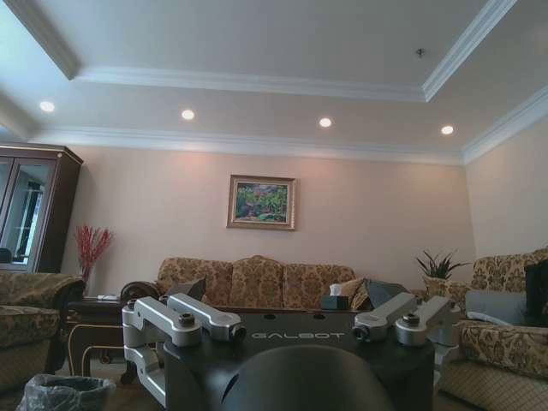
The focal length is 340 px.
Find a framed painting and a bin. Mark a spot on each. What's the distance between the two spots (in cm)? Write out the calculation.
Framed painting: pixel (262, 201), depth ≈ 397.7 cm
Bin: pixel (64, 394), depth ≈ 98.9 cm
Gap across the image ≈ 82.0 cm
Depth gap = 397.7 − 98.9 = 298.8 cm
Distance = √(gap across the image² + depth gap²) = √(82.0² + 298.8²) = 309.8 cm
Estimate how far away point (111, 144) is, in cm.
407.5
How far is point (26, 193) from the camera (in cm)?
348.9
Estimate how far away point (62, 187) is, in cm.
361.5
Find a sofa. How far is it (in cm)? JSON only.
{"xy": [257, 282], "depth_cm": 343.2}
